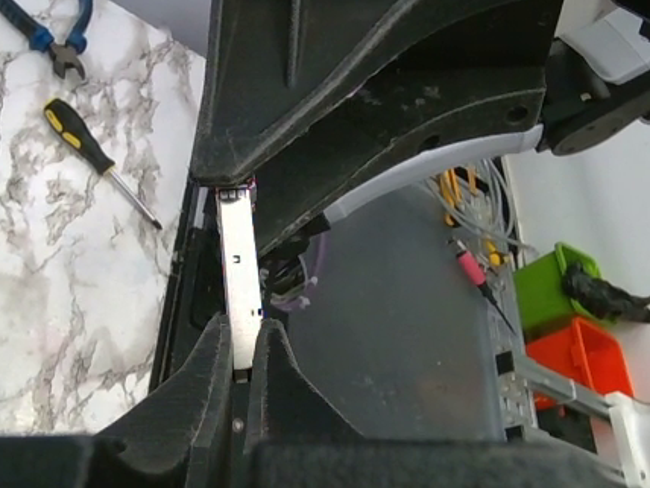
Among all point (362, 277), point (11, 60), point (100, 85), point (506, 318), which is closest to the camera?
point (11, 60)

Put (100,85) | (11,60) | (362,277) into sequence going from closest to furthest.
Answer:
(11,60) < (100,85) < (362,277)

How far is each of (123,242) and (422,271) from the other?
0.459 metres

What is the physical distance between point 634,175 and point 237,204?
7.266 ft

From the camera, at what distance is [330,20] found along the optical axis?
0.167m

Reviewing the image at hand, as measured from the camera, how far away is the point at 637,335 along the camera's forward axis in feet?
6.145

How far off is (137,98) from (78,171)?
13.2 cm

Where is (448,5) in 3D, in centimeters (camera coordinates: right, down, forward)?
(3.3, -6.3, 16.2)

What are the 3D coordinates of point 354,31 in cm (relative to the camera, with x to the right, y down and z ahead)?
(0.8, -5.8, 16.4)

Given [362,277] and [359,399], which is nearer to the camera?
[359,399]

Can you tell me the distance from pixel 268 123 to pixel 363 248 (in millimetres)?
645

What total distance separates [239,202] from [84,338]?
1.266 ft

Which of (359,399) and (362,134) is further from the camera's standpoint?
(359,399)

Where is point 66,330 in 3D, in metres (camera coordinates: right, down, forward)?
(-0.214, 0.071, 0.474)

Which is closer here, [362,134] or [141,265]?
[362,134]

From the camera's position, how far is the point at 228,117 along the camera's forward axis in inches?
6.08

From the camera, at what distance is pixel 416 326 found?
2.617 ft

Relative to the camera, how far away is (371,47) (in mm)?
156

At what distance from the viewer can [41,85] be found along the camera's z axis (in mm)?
560

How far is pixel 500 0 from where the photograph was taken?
168mm

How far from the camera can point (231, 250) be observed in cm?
14.5

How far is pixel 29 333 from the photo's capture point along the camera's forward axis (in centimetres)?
45.2

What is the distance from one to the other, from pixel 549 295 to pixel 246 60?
6.299 feet
